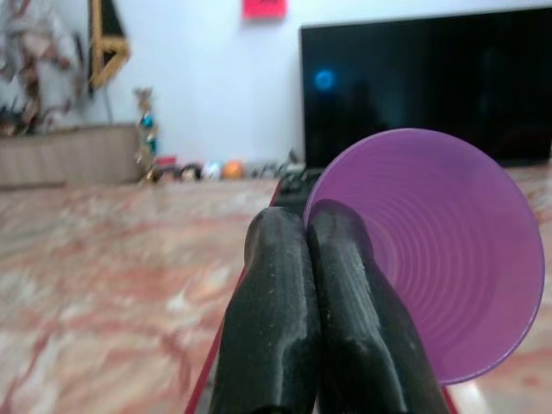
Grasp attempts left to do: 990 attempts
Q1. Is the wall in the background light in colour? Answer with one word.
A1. Yes

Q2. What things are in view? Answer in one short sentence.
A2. There is a purple cup, black gripper fingers, a marbled surface, a dark screen, a wooden cabinet and some small items near the wall.

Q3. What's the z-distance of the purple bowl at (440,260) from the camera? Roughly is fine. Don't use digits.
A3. one hundred thirty-six millimetres

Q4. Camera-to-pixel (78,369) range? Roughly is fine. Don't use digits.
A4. three hundred twenty-six millimetres

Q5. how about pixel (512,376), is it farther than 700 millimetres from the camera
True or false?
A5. false

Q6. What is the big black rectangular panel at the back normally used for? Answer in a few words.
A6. Watching shows or videos

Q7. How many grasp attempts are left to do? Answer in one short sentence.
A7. There are 990 grasp attempts left to do.

